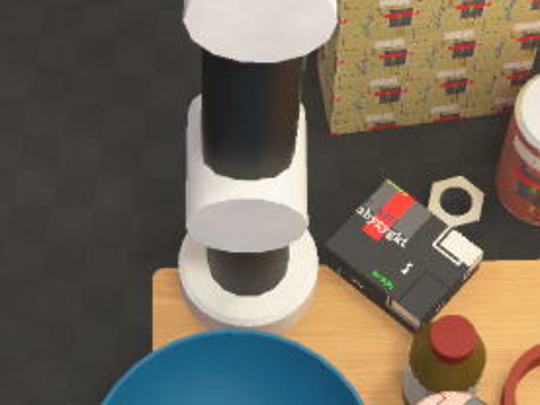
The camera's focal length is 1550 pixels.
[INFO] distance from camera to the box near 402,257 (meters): 1.109
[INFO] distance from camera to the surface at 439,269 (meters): 1.105
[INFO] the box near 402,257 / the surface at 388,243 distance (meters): 0.014
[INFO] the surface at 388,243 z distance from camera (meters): 1.114
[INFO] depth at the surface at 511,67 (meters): 1.143
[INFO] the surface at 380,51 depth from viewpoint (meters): 1.097
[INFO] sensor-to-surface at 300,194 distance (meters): 0.956
